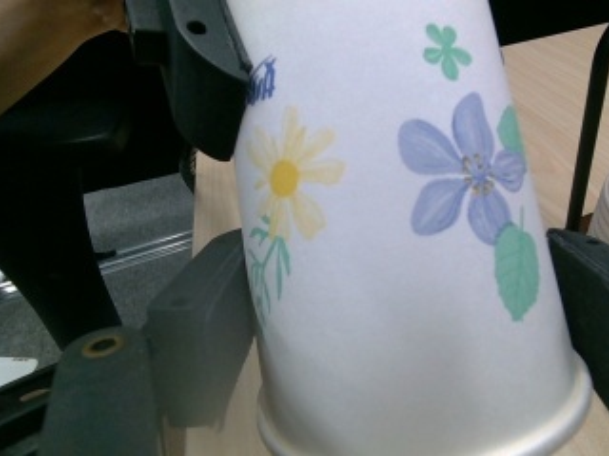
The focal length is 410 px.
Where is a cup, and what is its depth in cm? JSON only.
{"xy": [391, 236], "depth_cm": 6.0}
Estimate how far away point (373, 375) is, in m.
0.061
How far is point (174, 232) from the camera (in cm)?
140.8
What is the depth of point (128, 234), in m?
1.426
